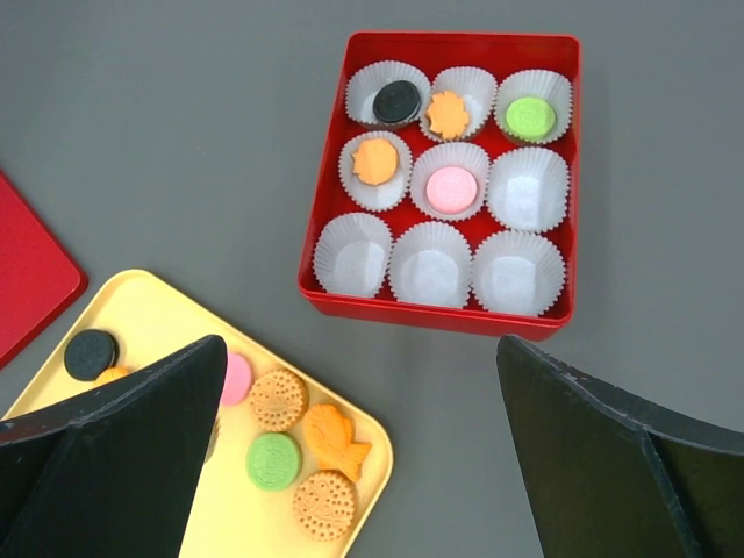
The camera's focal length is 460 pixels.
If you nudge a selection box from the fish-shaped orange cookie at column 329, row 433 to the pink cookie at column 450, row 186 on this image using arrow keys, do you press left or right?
Right.
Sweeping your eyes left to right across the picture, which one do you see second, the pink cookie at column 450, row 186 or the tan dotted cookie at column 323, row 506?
The pink cookie.
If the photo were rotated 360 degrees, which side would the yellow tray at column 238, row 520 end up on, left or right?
Left.
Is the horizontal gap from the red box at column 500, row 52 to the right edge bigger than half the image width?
No.
